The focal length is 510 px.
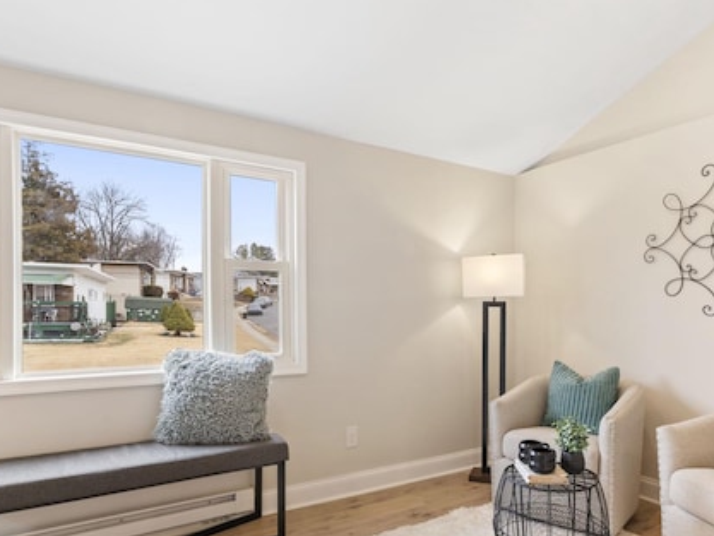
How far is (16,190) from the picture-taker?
258 cm

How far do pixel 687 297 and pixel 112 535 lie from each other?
3256 millimetres

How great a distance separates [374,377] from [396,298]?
1.78 ft

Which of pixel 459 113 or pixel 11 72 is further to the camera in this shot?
pixel 459 113

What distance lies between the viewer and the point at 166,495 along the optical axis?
2.67 metres

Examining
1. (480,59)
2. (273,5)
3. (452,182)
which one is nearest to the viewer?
(273,5)

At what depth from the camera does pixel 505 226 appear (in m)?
3.93

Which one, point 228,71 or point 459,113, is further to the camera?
point 459,113

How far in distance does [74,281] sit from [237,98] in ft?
4.11

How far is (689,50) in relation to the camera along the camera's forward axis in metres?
2.84

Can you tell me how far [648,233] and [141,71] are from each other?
2.93 meters

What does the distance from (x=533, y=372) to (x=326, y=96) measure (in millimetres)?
2424

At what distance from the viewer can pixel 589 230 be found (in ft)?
11.0

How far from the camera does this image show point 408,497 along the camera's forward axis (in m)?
3.06

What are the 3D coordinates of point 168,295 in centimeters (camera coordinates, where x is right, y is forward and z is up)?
(-101, 292, -16)

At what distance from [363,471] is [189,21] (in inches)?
103

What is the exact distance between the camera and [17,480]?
2.08 meters

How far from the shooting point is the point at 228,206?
120 inches

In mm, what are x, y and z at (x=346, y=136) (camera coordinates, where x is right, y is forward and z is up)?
(-46, 3283, 815)

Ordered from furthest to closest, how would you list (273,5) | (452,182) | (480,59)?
1. (452,182)
2. (480,59)
3. (273,5)

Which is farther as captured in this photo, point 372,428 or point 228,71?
point 372,428

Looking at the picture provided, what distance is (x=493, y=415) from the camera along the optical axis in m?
2.91

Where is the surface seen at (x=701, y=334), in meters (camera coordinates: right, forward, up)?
(1.96, 2.68, -0.38)
